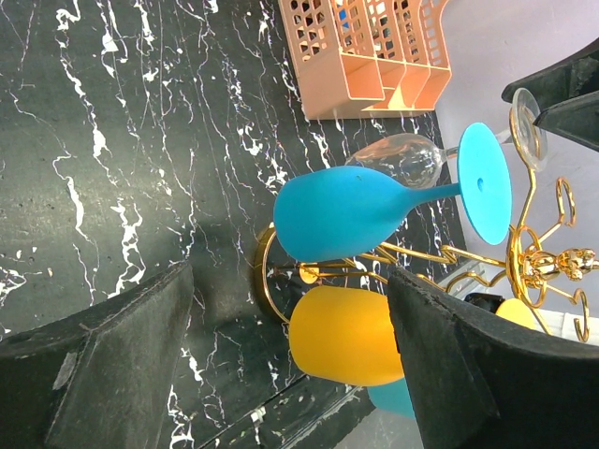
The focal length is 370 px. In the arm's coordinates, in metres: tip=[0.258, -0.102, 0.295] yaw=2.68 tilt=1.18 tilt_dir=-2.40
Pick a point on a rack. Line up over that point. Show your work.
Rack: at (547, 262)
Where the gripper would land: (104, 281)
Gap right in the picture ≈ 0.227 m
Gap up in the picture ≈ 0.015 m
Picture right, in the arm's axes = (cos(yaw), sin(yaw)) = (cos(2.68), sin(2.68)) = (-0.895, 0.445)
Picture up, in the arm's axes = (-sin(yaw), cos(yaw)) = (-0.445, -0.895)
Move = gap right × picture right + gap up × picture up = 0.227 × (-0.895, 0.445) + 0.015 × (-0.445, -0.895) = (-0.210, 0.088) m
Target = tip + move = (0.258, -0.102) + (-0.210, 0.088) = (0.048, -0.014) m
Length of the move = √((-0.210)² + 0.088²) = 0.228 m
Lined up to begin with (within 0.02 m)? 0.228 ≥ 0.02, so no
